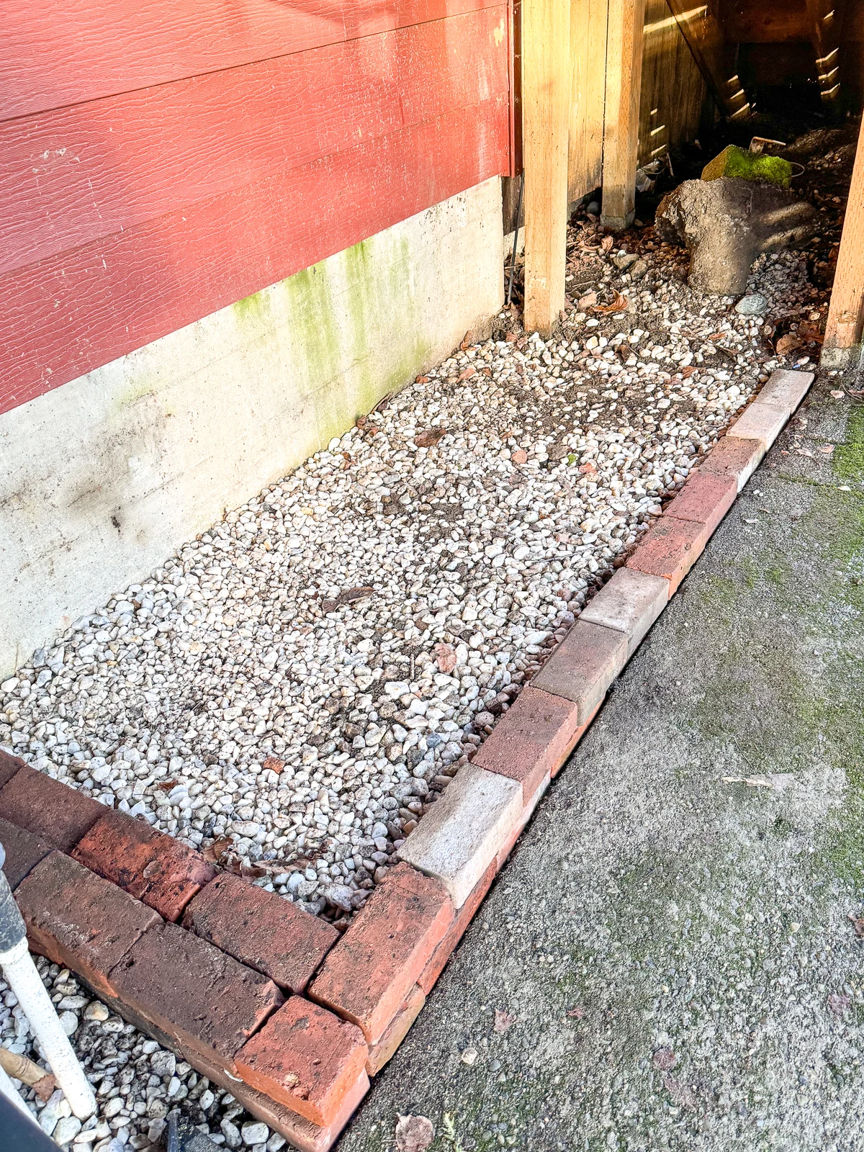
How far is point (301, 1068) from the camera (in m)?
1.677
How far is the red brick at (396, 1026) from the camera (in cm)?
186.3
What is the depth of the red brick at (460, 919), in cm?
205.9
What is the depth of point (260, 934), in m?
1.925
